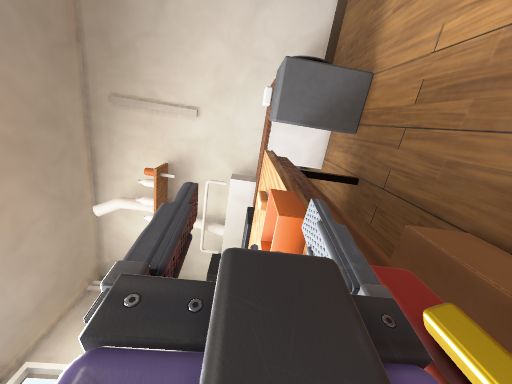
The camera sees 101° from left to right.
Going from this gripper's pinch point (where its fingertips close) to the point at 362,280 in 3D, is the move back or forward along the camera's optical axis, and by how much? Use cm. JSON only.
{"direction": "back", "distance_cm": 6.5}

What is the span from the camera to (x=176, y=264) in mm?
112

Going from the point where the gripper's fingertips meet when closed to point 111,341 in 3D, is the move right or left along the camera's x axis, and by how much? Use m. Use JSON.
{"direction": "left", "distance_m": 0.033}

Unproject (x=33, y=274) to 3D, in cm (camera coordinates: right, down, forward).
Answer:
(-241.1, 89.4, 228.5)

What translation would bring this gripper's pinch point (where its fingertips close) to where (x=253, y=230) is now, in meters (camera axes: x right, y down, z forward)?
(-0.018, 0.304, 1.567)

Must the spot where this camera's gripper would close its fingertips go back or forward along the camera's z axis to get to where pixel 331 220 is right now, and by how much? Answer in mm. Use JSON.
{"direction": "back", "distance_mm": 26}

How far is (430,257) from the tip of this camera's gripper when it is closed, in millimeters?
808

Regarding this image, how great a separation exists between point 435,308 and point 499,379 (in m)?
0.03

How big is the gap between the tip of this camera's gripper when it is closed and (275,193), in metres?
0.42

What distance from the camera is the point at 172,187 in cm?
308.1

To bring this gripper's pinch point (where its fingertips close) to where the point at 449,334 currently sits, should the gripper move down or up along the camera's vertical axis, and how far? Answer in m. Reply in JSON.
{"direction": "down", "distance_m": 0.057}

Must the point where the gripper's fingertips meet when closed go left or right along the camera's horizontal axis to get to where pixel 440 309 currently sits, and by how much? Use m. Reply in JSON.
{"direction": "right", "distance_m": 0.099}

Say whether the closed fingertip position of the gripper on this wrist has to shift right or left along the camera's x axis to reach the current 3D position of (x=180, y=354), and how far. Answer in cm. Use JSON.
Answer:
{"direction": "left", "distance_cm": 1.6}

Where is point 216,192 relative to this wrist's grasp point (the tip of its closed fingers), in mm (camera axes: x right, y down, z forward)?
(-584, -4, 2971)

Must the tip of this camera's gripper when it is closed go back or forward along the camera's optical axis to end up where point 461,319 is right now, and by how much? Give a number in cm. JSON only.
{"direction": "back", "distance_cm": 5.4}

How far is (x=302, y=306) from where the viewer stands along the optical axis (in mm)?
43

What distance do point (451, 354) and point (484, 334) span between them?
0.02 metres

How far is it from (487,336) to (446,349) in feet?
0.06

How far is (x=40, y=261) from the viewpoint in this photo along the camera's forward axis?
7.703 feet

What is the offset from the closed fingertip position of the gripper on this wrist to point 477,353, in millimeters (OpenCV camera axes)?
(98, 59, -67)
